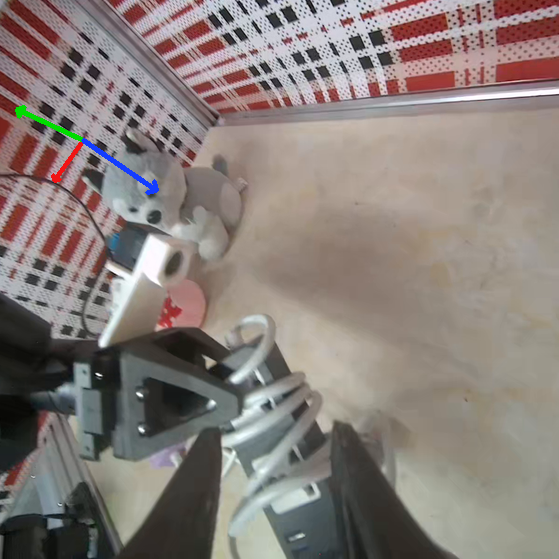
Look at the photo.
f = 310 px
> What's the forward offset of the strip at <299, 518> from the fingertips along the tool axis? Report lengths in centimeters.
5.0
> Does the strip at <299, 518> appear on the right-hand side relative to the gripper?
yes
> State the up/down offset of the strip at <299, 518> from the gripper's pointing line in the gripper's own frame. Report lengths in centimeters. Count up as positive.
-12.7
